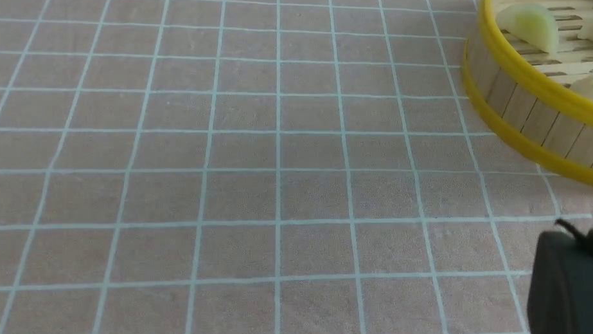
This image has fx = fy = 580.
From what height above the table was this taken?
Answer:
31.5 centimetres
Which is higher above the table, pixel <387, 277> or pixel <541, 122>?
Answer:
pixel <541, 122>
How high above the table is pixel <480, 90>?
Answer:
1.6 centimetres
